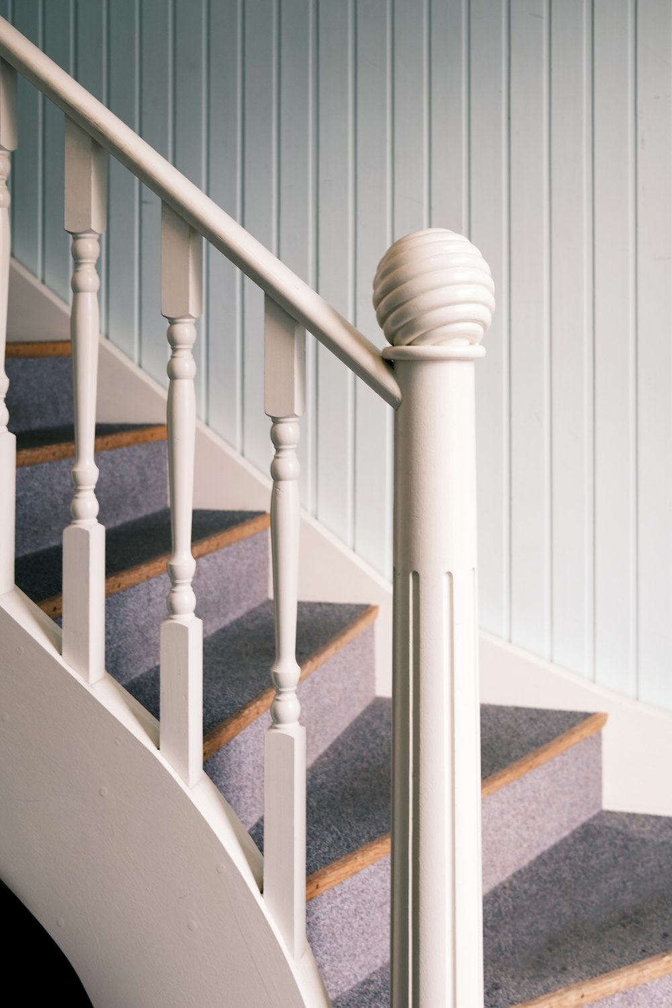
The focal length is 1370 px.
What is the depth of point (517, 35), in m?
2.174
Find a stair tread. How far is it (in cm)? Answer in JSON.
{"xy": [367, 772], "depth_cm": 189.2}
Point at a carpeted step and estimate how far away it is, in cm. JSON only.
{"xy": [357, 818], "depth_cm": 175.6}
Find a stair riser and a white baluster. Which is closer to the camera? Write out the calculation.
Stair riser: at (316, 716), depth ≈ 196.0 cm
White baluster: at (284, 665), depth ≈ 149.8 cm
Comparison: 149.8 < 196.0
Closer to the camera: white baluster
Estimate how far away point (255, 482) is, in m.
2.336
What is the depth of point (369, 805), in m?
1.792
